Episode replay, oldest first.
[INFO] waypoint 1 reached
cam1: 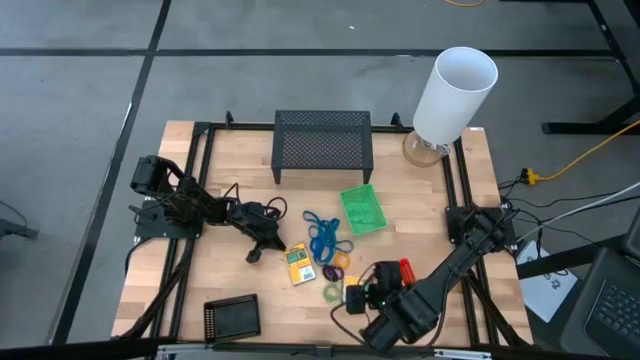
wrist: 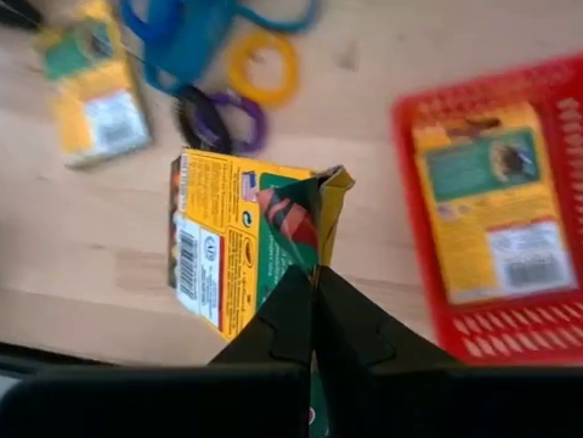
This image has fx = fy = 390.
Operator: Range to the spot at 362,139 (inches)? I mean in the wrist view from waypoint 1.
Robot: 10.6 inches
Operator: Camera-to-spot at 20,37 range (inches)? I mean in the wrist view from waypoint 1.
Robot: 12.1 inches
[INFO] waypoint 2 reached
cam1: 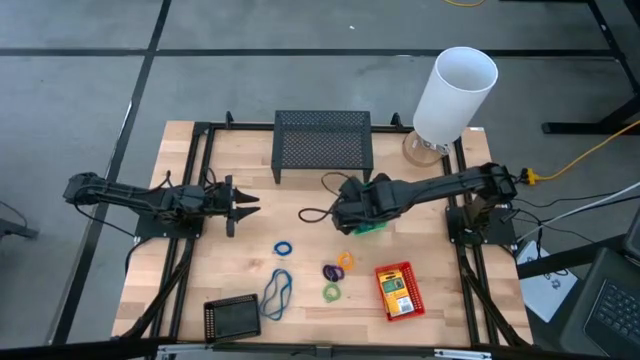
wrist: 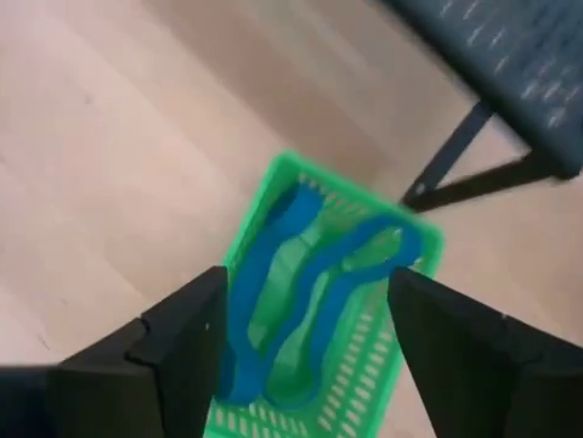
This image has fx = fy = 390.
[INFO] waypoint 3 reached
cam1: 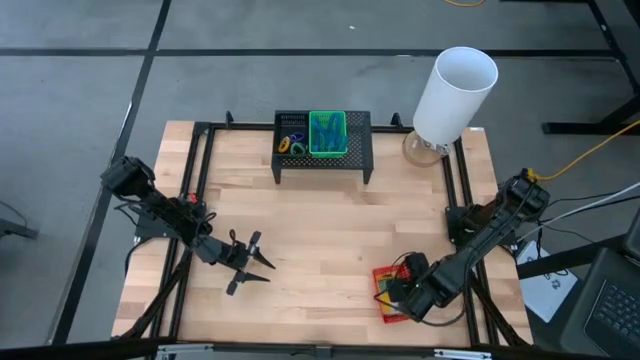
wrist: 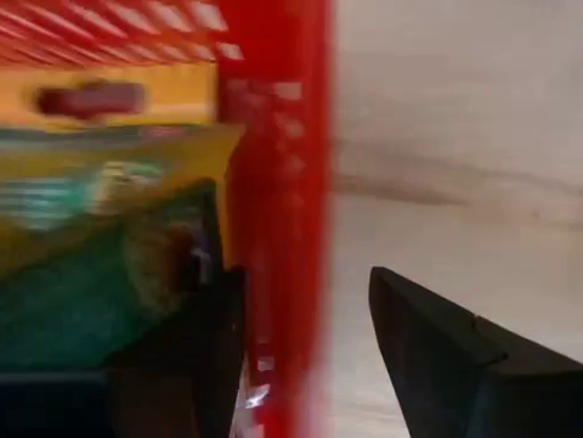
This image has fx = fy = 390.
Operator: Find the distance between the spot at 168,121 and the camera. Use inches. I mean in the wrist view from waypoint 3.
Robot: 4.5 inches
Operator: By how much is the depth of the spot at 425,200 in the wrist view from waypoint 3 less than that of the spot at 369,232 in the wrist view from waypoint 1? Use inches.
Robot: 5.6 inches
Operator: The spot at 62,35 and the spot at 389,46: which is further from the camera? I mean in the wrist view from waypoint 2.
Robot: The spot at 389,46
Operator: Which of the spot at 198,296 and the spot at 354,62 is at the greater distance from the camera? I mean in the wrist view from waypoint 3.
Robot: The spot at 354,62
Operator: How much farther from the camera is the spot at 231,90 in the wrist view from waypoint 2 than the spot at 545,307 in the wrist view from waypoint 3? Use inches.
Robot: 5.2 inches
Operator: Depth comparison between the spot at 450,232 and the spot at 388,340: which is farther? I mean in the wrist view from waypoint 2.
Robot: The spot at 450,232
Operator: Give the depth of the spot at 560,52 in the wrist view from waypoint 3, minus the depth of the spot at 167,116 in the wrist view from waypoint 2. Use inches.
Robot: -5.7 inches
